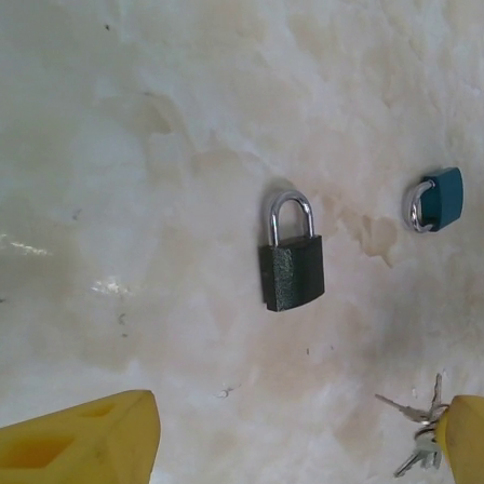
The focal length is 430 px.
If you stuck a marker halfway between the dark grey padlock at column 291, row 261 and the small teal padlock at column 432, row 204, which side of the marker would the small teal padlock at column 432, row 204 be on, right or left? Right.
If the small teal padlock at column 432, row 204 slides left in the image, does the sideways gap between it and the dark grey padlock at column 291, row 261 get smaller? Yes.
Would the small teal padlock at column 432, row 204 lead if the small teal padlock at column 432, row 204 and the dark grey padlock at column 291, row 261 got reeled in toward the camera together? No.
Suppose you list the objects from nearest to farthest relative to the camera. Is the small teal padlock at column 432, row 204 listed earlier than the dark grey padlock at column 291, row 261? No.
